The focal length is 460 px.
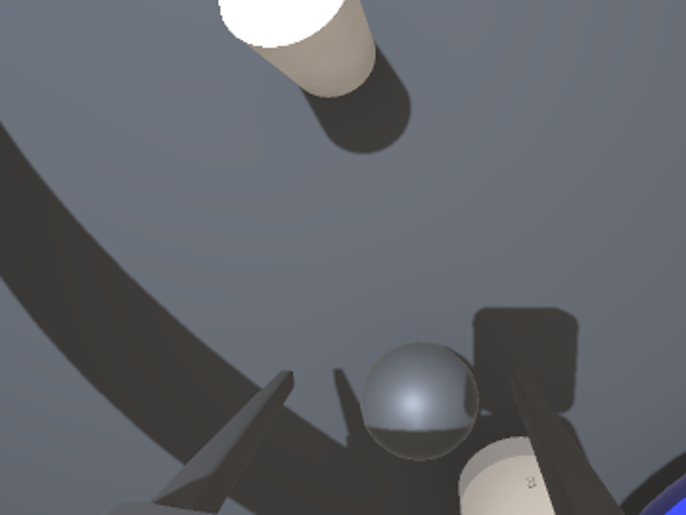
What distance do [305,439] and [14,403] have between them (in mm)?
191

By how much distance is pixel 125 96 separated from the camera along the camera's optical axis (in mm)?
180

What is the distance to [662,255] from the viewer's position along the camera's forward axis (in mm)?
152

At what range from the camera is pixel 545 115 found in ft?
0.50

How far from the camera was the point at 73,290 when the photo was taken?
0.653ft

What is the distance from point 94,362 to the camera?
203 mm

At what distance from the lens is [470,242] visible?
16.5 centimetres

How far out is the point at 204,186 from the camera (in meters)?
0.18

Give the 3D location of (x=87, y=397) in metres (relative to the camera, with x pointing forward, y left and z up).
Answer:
(0.208, 0.138, -0.067)

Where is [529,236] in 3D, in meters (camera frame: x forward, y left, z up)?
(0.161, -0.069, 0.009)

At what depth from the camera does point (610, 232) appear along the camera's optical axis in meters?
0.15

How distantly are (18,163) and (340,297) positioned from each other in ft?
0.60

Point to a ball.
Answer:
[418, 401]

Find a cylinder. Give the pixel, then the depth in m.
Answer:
(301, 12), 0.098 m

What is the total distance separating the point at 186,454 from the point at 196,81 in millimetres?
170

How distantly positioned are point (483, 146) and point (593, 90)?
5.0 cm
